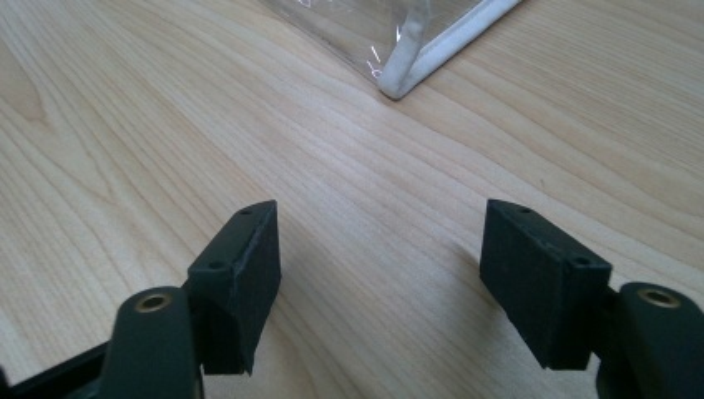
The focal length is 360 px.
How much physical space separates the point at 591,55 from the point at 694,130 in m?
0.049

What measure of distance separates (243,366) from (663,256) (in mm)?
124

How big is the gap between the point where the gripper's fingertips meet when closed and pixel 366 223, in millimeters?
6

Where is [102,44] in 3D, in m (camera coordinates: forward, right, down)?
(0.161, -0.112, -0.070)

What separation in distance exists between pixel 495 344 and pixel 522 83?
10.6cm

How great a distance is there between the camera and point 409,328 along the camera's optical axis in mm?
99

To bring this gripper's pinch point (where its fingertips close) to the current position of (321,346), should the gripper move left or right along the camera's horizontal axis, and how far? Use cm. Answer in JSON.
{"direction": "left", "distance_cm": 1.7}

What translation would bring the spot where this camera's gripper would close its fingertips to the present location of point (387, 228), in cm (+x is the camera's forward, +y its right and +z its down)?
(0.2, 0.3, 0.3)

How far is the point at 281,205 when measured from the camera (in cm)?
11.9

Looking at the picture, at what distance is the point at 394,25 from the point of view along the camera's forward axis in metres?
0.168

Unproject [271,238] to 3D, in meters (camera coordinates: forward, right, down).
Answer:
(0.083, -0.018, 0.009)

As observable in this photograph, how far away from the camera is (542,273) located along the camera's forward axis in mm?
68

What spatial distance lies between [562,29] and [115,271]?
0.206 m

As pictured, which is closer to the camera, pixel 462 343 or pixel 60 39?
pixel 462 343

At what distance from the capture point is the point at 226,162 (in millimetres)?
128

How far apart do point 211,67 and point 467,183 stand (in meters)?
0.115

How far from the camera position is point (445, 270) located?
0.354ft

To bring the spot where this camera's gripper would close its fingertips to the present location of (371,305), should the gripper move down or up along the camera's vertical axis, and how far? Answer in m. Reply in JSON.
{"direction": "down", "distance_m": 0.024}

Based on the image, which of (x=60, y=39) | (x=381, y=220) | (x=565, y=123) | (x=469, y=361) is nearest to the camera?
(x=469, y=361)

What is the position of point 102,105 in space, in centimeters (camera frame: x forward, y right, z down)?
(14.2, -9.9, -3.7)

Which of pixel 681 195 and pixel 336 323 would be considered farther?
pixel 681 195

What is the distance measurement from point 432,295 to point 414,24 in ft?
0.300

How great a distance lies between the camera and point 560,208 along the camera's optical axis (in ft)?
0.389

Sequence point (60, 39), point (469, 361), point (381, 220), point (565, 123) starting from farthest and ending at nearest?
point (60, 39) > point (565, 123) > point (381, 220) > point (469, 361)

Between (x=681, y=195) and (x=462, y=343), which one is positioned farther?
(x=681, y=195)

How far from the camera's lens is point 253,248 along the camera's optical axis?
7.0 centimetres

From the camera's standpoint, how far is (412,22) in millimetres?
126
